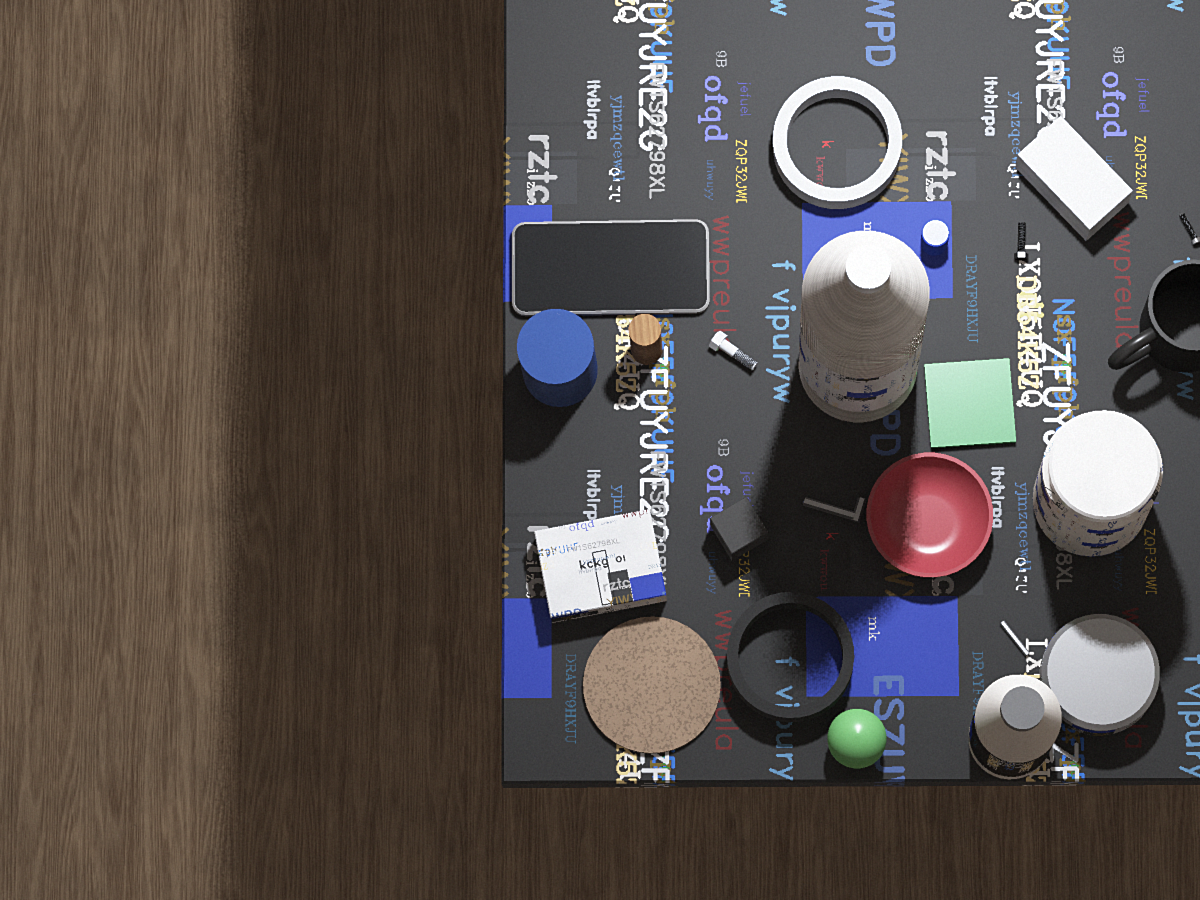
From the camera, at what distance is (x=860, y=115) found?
3.362 metres

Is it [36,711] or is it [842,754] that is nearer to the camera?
[842,754]

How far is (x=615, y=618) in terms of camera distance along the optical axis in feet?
10.810

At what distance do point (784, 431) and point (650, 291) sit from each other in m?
0.144

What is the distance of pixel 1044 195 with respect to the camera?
3.339 m

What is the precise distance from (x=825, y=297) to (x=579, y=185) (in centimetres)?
34.7

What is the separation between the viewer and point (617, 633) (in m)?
3.289

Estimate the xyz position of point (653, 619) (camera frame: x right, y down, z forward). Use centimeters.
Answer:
(3.9, 12.4, 329.0)

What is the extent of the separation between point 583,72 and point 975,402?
38.6 cm

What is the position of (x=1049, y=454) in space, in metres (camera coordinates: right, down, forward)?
(0.317, 0.003, 3.181)

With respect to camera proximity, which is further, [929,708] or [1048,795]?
[1048,795]

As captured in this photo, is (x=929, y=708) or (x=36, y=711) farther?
(x=36, y=711)

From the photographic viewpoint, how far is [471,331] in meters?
4.091

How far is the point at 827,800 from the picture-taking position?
3.998 meters

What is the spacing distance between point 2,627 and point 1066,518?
4.050 feet

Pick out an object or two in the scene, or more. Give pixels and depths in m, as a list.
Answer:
- phone (611, 267): 3.337 m

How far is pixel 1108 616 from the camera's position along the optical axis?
3.250 metres

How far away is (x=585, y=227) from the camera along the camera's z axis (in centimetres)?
334.4
